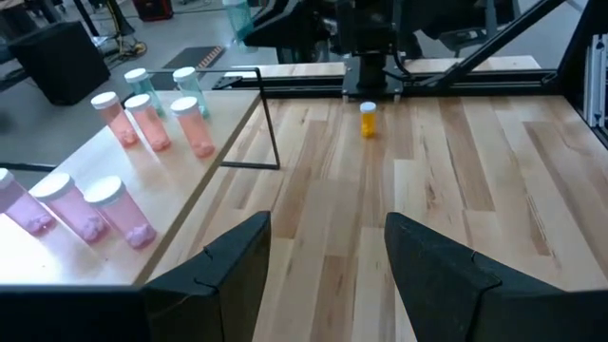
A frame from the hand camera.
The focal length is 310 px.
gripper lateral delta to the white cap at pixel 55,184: 20 centimetres left
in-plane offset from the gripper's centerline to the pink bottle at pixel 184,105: 13 centimetres left, then 2 centimetres up
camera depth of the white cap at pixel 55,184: 23 centimetres
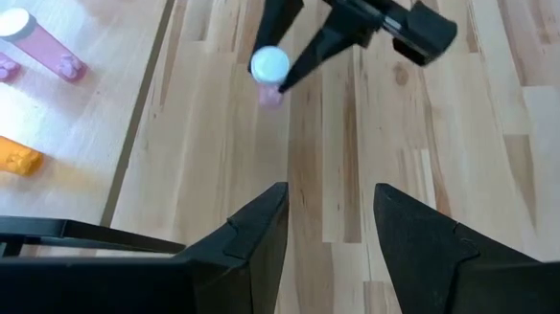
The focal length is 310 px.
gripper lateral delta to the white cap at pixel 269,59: 4 centimetres left
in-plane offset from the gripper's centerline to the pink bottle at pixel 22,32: 23 centimetres left, then 6 centimetres up
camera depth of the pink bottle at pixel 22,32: 23 centimetres
